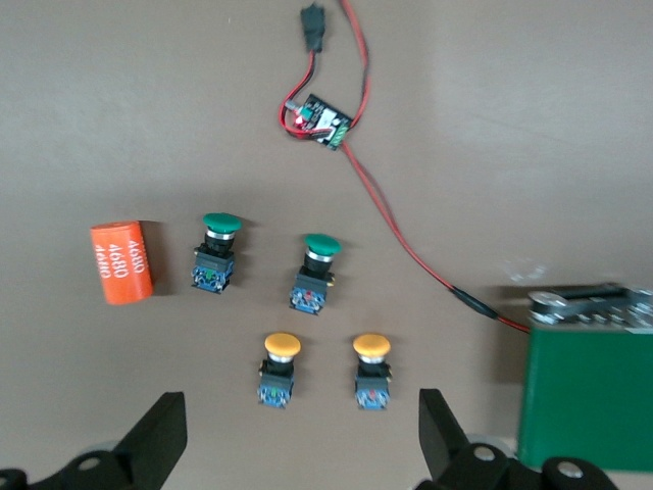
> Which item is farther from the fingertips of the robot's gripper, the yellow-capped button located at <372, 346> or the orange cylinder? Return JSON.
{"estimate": "orange cylinder"}
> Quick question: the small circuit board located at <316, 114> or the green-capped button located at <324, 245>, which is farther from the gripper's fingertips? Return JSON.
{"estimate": "small circuit board"}
